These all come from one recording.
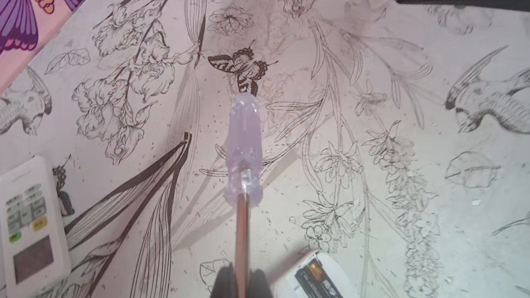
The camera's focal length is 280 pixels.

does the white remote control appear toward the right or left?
left
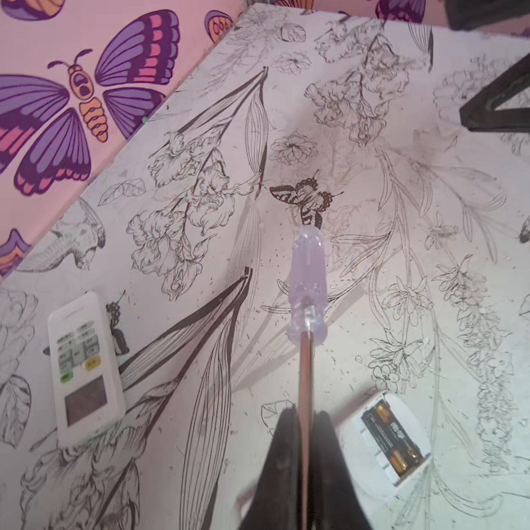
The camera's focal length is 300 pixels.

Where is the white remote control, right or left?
left
